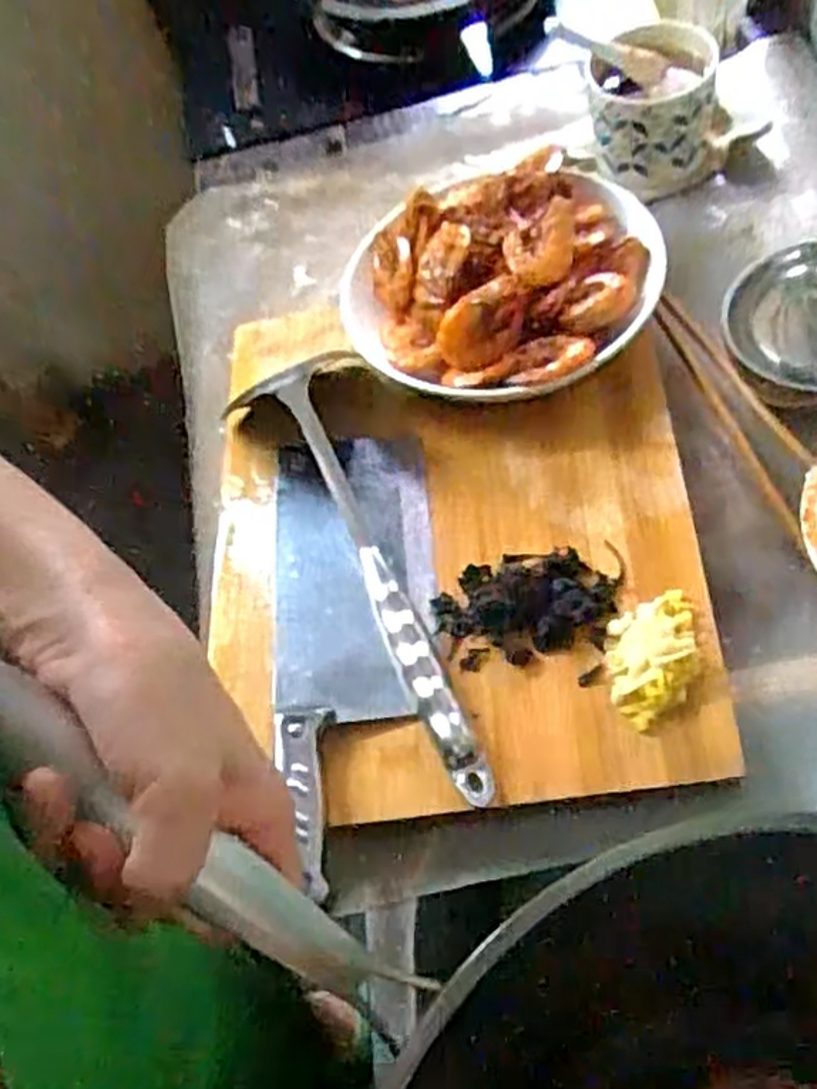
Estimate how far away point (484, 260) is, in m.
0.550
